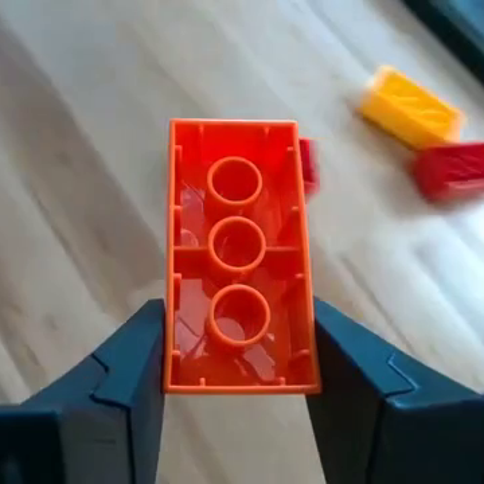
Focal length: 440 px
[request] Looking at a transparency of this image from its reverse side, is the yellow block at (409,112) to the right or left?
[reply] left
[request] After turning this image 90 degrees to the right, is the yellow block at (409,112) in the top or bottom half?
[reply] bottom
